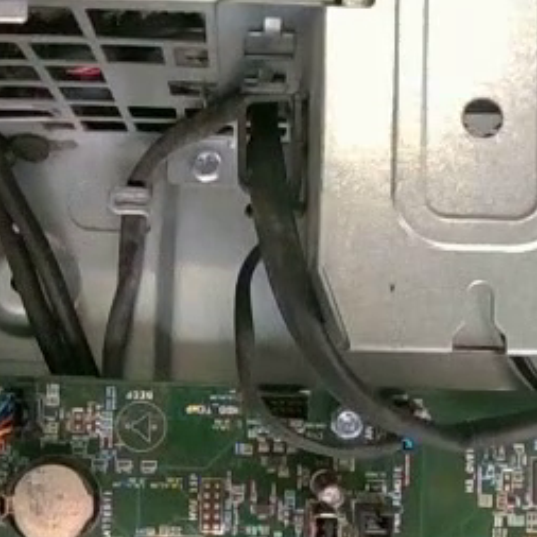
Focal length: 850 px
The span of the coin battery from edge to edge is 2.2 centimetres.
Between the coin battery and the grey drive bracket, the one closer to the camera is the grey drive bracket.
